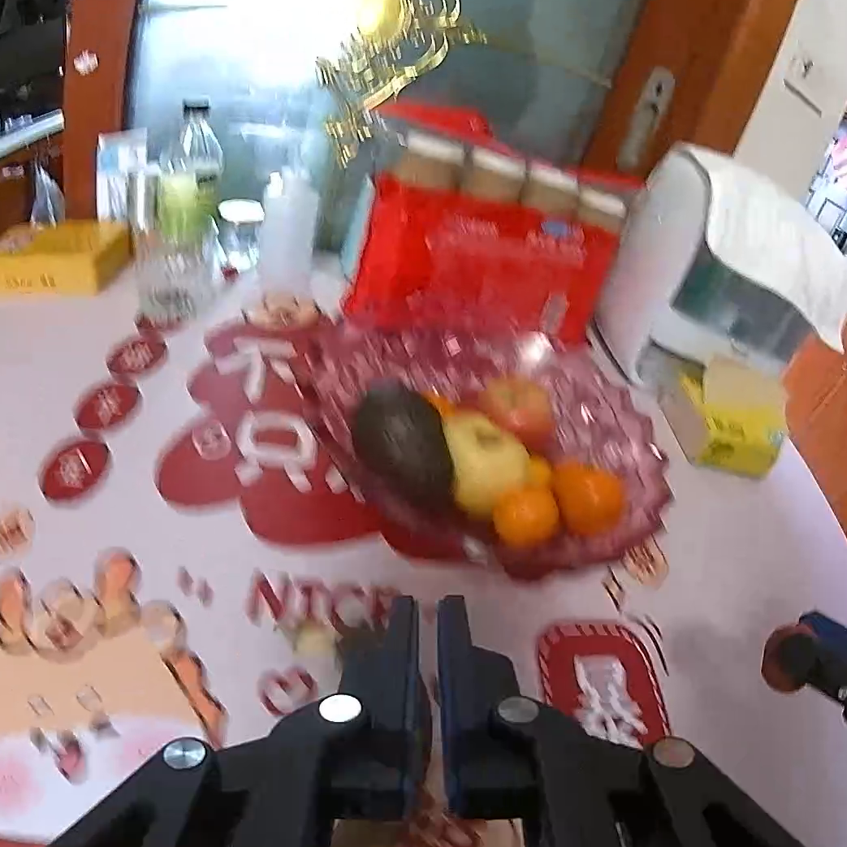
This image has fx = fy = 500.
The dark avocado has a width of 50 mm.
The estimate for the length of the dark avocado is 72 mm.
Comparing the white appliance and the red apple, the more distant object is the white appliance.
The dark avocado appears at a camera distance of 283 mm.
